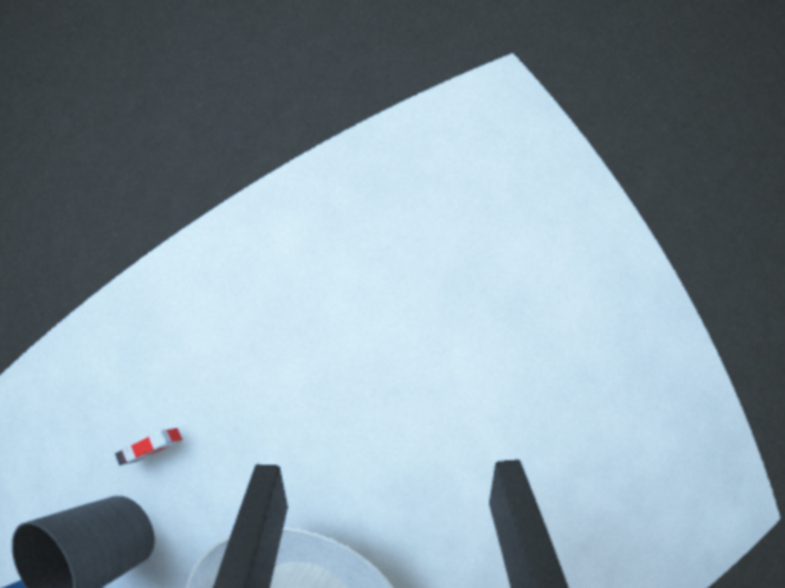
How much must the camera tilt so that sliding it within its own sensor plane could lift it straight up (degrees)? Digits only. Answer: 78
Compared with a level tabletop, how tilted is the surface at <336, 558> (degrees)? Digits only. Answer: 42
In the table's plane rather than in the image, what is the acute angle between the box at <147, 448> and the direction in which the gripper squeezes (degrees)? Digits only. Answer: 25
